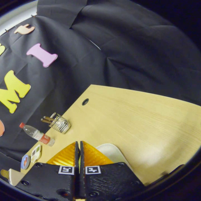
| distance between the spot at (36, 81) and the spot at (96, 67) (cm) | 57.6 |
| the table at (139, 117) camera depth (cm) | 25.1 |
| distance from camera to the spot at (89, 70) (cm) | 80.2 |
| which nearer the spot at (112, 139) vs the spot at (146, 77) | spot at (112, 139) |
